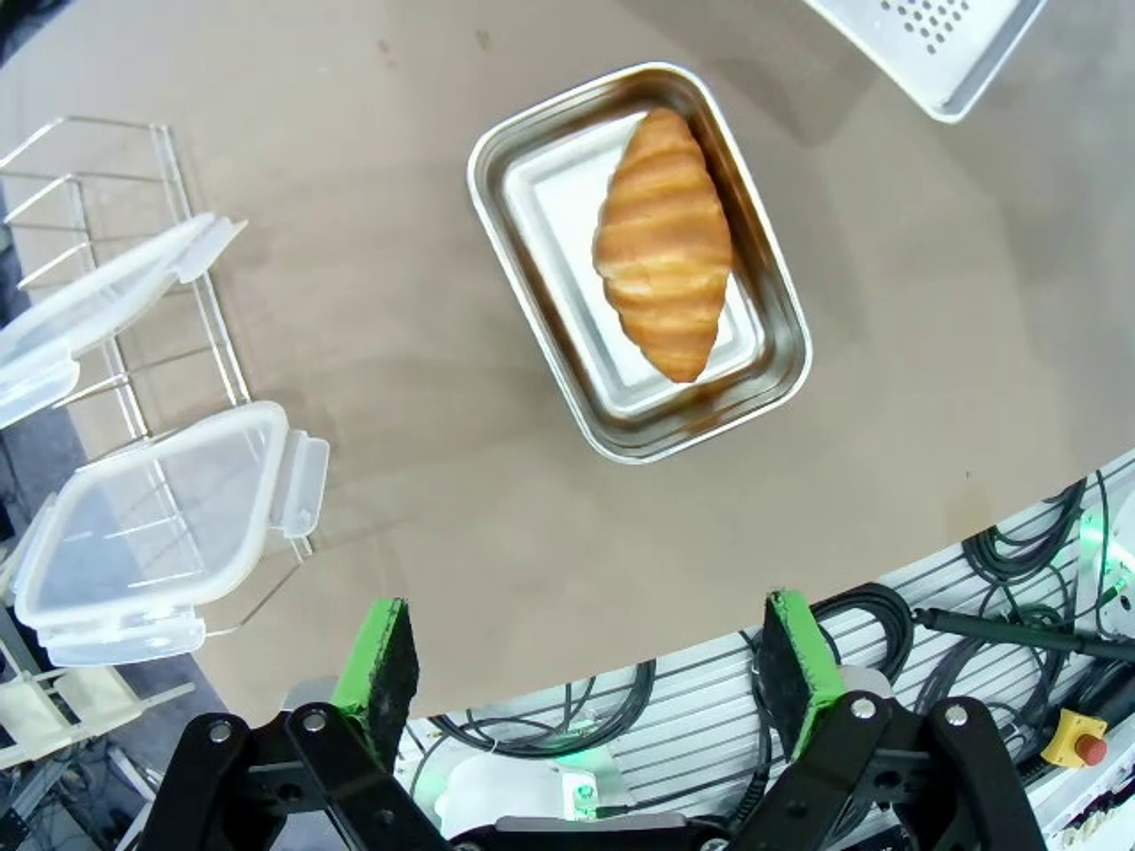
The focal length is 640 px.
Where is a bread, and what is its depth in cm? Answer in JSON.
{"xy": [664, 249], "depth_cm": 31.1}
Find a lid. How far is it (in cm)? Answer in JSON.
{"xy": [80, 328], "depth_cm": 20.7}
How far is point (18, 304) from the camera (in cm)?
93.1
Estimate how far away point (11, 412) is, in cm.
20.2
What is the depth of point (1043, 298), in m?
0.36
